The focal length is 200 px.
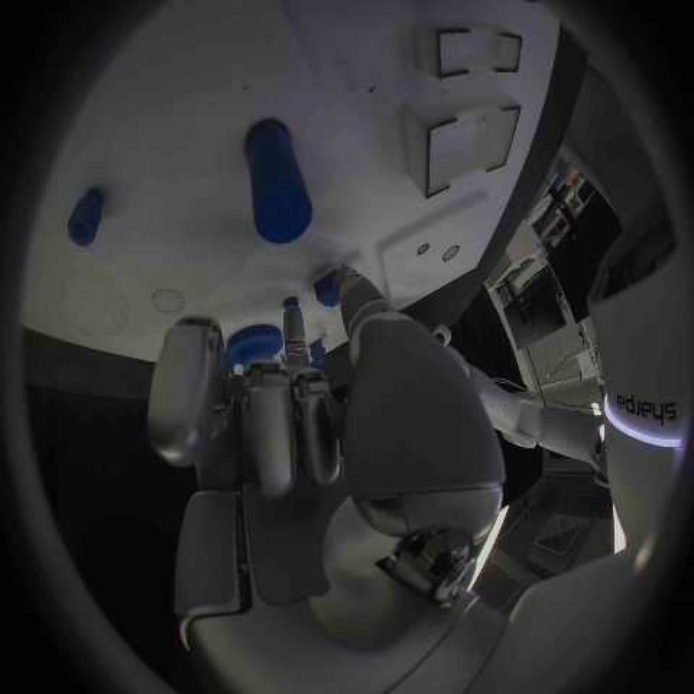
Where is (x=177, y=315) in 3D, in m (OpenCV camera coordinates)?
(-0.126, -0.018, 0.116)

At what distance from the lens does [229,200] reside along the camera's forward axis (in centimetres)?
6.6

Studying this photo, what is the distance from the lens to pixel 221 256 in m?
0.088

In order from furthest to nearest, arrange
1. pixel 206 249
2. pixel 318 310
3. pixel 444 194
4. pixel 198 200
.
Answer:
pixel 318 310 > pixel 444 194 > pixel 206 249 > pixel 198 200

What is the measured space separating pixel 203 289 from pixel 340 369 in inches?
15.99

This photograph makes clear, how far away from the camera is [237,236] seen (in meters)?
0.083

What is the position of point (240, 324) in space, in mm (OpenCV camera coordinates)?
(-94, -16, 167)

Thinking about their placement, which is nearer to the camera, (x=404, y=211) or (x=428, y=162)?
(x=428, y=162)

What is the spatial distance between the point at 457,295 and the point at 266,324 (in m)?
0.370

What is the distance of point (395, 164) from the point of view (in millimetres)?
93

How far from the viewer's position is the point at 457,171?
0.084 meters

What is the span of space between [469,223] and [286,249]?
17.0 centimetres

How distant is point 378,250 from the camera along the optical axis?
0.157 meters

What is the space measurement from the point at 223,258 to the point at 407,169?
11.6cm

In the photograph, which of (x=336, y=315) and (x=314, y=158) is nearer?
(x=314, y=158)

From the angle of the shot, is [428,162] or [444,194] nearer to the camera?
[428,162]

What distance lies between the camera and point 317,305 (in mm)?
196

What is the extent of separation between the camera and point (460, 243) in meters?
0.178

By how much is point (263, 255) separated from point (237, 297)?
0.131ft

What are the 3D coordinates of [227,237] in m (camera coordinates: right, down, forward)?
(-0.056, -0.043, 0.080)

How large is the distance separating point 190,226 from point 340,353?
325 millimetres

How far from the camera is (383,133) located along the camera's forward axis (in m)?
0.076

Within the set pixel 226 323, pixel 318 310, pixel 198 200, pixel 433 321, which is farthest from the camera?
pixel 433 321
